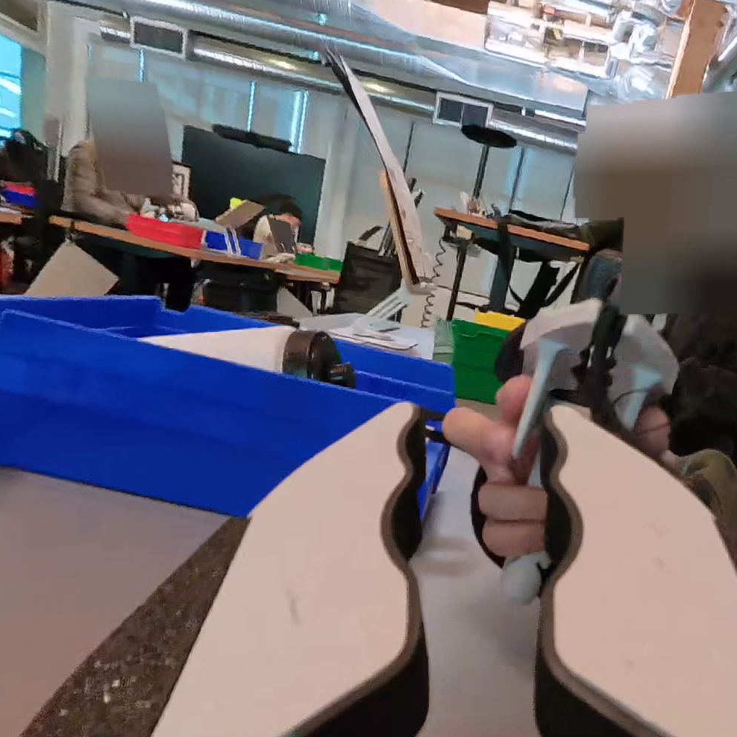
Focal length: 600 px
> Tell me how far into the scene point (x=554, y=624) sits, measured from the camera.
roughly 2.7 inches
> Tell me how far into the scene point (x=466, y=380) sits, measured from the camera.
roughly 34.7 inches
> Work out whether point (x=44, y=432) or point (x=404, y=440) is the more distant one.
point (x=44, y=432)
